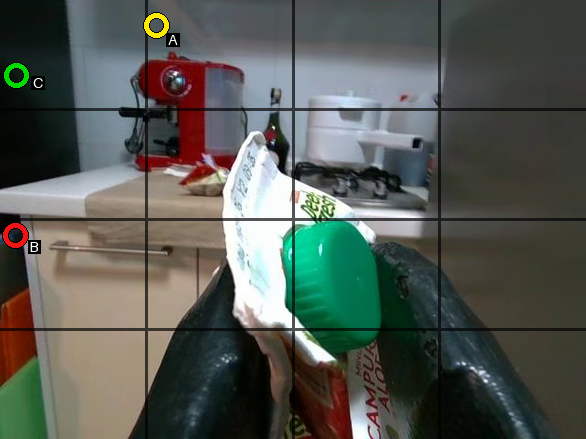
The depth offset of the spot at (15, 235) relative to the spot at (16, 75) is -8.0 in.
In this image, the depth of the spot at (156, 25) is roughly 40.8 in.
